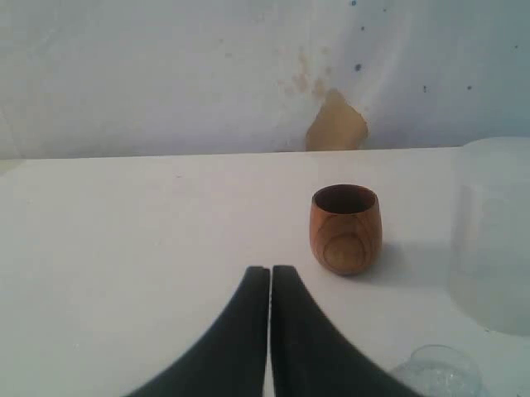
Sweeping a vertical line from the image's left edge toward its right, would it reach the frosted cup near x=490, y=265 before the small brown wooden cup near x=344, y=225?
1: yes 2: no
2: no
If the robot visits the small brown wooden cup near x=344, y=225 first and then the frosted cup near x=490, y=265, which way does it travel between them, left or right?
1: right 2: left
1: right
